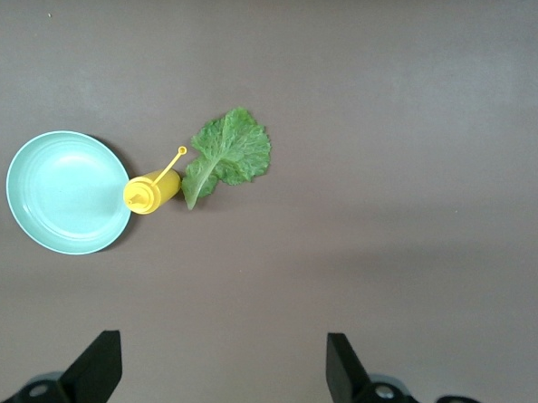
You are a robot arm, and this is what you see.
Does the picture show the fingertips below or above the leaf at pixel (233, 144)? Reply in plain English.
The fingertips appear below the leaf at pixel (233, 144) in the picture.

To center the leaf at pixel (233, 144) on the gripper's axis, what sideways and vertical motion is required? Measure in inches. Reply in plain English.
Aligning the claw with the leaf at pixel (233, 144) in gripper coordinates takes 0.5 in left and 4.8 in up.

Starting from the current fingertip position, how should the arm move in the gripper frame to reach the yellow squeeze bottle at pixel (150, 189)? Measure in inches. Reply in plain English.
In gripper coordinates, the offset from the fingertips to the yellow squeeze bottle at pixel (150, 189) is 4.3 in left, 2.3 in up and 10.9 in forward.

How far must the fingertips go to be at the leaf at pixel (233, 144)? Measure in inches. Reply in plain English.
Straight-line range from the fingertips to the leaf at pixel (233, 144): 16.5 in.

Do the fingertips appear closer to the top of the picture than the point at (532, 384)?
Yes.

